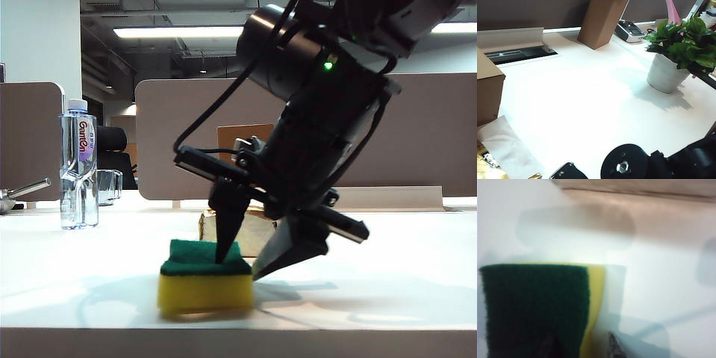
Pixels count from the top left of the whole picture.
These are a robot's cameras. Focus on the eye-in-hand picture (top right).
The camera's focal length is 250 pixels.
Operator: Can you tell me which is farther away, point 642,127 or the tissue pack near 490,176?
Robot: point 642,127
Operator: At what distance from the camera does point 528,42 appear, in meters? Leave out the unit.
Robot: 0.91
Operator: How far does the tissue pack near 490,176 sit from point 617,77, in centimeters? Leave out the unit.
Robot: 66
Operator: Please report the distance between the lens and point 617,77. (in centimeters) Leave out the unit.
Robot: 97
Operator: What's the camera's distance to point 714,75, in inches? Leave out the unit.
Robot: 55
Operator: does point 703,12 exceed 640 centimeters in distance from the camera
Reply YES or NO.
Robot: NO
